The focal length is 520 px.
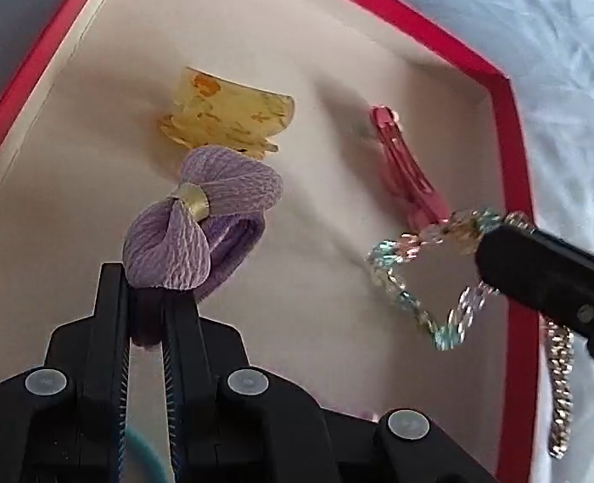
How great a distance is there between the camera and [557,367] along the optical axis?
0.789 ft

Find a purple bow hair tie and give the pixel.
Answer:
(201, 226)

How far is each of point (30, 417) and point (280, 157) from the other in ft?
0.475

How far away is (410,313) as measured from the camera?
0.664 ft

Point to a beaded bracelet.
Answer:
(430,278)

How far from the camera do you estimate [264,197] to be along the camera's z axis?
0.130 metres

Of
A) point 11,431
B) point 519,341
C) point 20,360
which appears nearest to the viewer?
point 11,431

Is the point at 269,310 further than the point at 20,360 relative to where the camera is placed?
Yes

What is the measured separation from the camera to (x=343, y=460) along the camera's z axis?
0.259 feet

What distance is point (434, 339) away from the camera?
199 millimetres

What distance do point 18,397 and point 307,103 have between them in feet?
0.562

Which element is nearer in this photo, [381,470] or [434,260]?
[381,470]

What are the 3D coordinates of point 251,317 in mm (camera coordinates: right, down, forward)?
(-14, 25, 168)

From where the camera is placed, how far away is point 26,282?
5.24 inches

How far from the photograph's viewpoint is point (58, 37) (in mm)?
143

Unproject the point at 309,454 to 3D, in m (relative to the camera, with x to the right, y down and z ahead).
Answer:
(0.003, 0.031, 0.073)

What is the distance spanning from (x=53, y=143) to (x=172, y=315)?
8.5 centimetres

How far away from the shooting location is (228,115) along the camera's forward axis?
0.163m

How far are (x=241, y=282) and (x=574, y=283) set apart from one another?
0.339 feet
